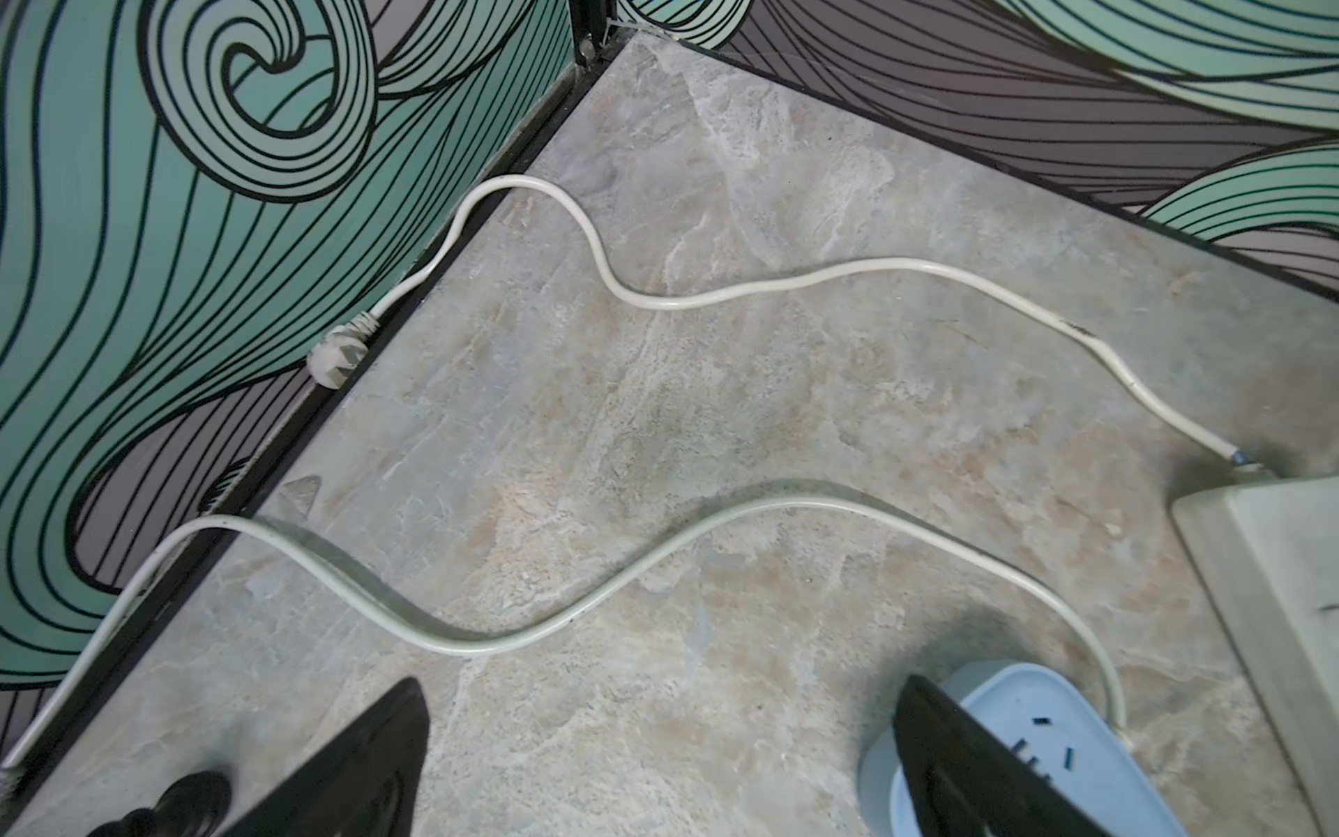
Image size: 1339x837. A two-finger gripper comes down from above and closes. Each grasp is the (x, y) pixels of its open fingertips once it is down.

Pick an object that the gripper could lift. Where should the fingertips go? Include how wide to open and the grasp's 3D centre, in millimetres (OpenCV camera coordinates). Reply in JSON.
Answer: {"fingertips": [[905, 560], [913, 504]], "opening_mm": 27, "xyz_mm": [123, 48, 233]}

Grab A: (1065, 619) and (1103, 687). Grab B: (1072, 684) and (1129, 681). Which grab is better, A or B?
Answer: B

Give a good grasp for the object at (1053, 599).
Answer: [[1057, 662], [1110, 643]]

